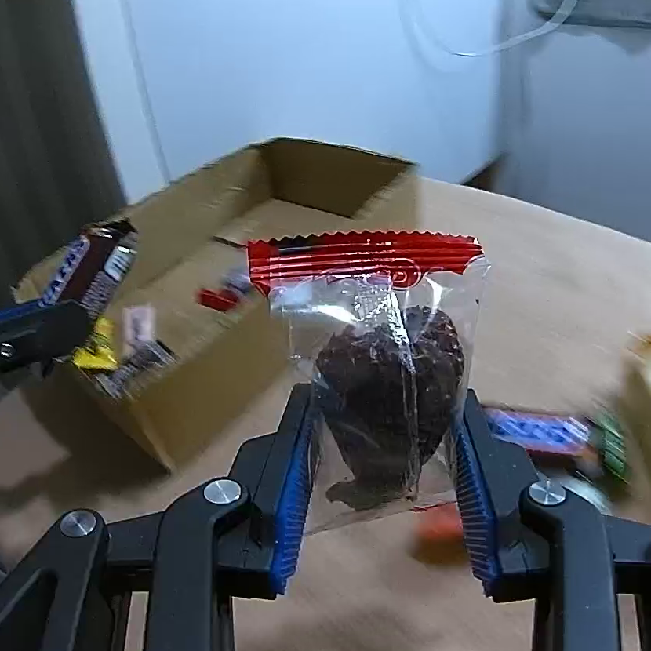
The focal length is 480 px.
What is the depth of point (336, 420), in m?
0.099
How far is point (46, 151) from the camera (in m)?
0.363
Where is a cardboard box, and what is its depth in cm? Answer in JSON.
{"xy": [277, 187], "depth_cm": 43.5}
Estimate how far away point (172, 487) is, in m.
0.208
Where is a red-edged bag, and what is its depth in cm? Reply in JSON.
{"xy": [381, 311], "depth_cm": 10.2}
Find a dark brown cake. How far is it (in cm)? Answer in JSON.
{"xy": [385, 397], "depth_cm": 9.7}
